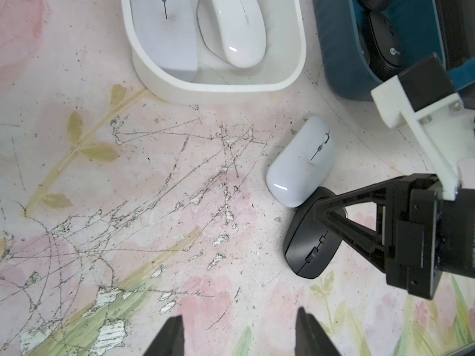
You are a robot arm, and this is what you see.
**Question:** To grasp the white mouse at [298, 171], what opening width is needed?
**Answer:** 2.2 in

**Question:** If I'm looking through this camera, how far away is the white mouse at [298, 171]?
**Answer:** 11.5 in

